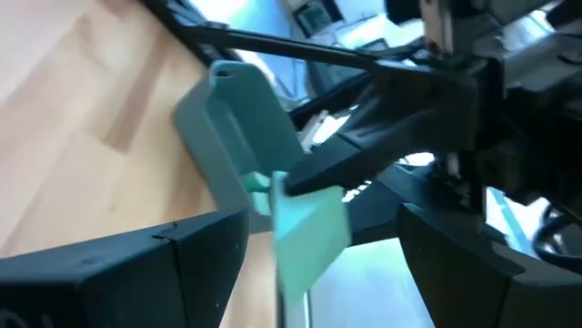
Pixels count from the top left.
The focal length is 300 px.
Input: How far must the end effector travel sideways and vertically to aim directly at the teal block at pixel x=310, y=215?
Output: Left 4 mm, up 1 mm
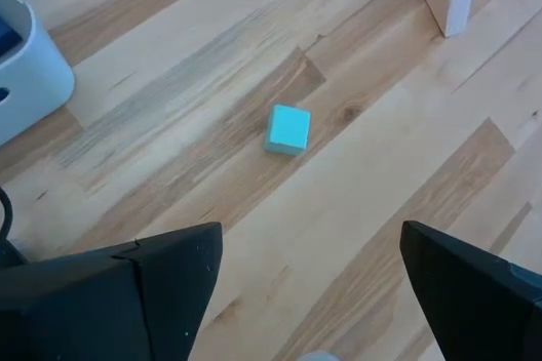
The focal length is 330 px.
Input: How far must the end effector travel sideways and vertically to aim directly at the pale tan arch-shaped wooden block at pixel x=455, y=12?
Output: Right 159 mm, up 99 mm
